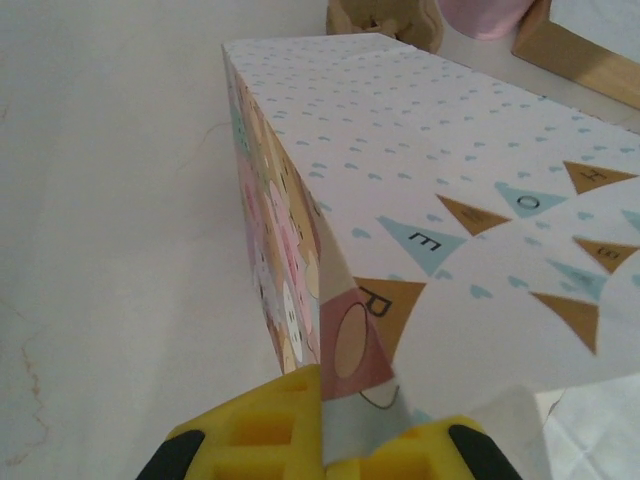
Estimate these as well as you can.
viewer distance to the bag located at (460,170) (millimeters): 114
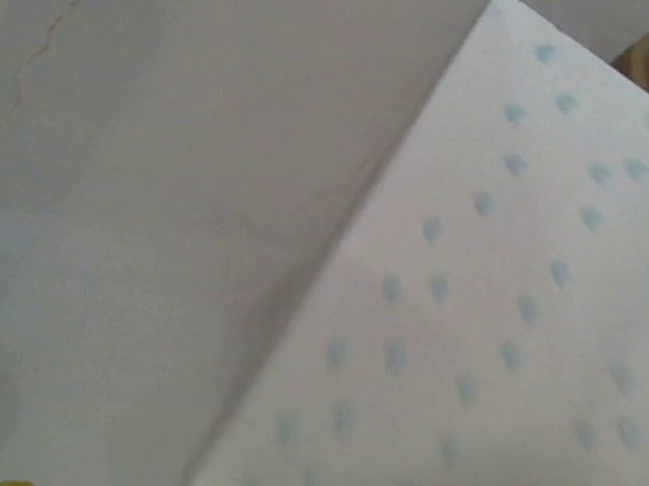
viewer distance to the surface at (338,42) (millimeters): 437
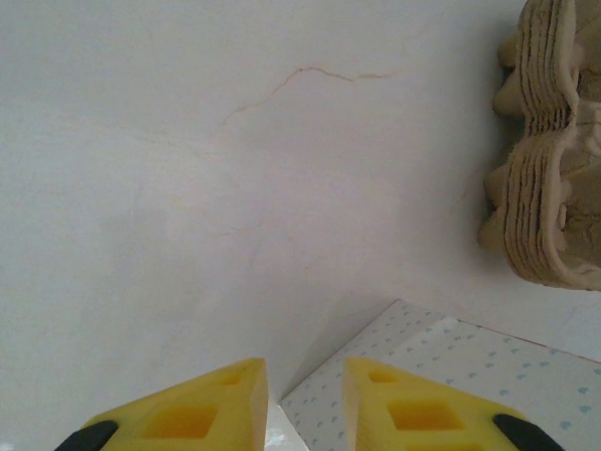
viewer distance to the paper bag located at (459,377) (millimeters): 192
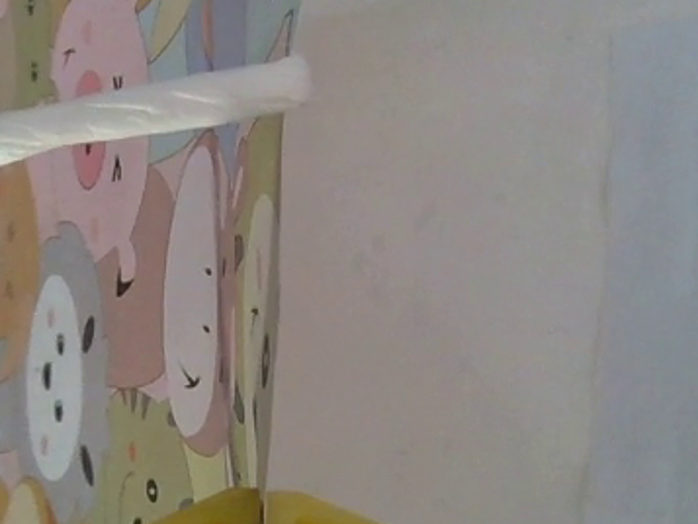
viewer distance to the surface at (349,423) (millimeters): 402
